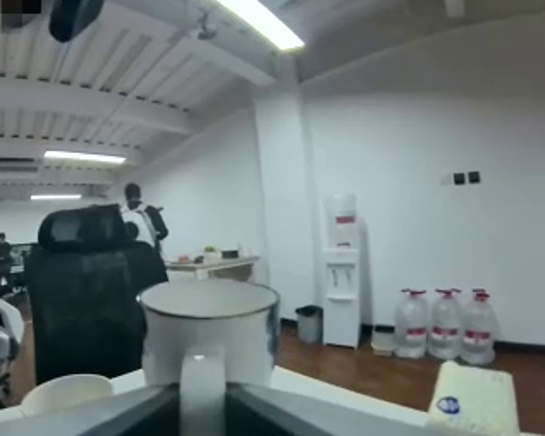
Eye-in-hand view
What's the z-distance of the dark chair at pixel column 83, row 284 from the camera? Measure in metres. Format: JSON Answer: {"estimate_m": 0.65}
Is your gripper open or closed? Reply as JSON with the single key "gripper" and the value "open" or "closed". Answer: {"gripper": "closed"}
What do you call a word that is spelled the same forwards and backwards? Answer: It is called a palindrome.
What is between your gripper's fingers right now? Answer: The handle of a white mug
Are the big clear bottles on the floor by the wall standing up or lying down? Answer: The bottles are standing upright.
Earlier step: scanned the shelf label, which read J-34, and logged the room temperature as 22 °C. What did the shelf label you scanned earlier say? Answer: J-34
